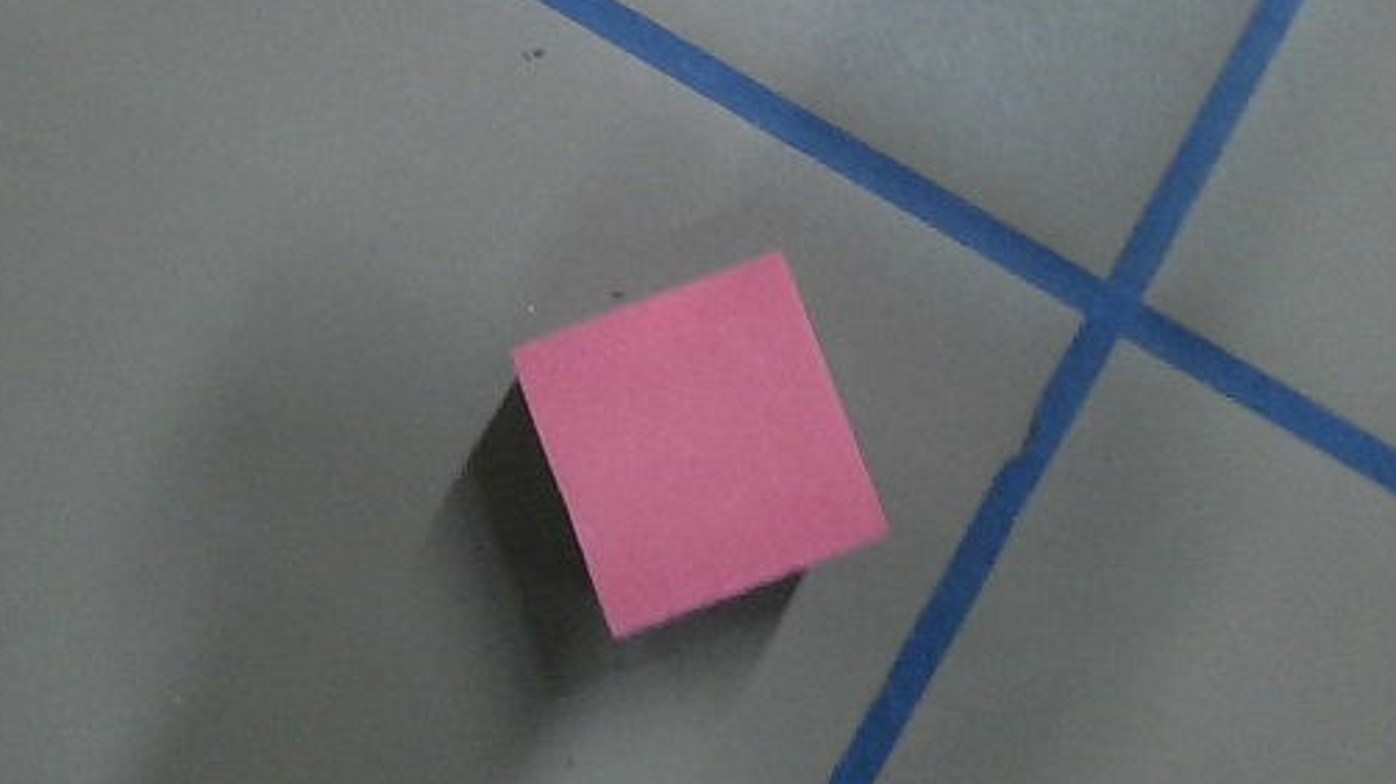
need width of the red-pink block Approximately 6 cm.
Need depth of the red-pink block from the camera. 26 cm, roughly.
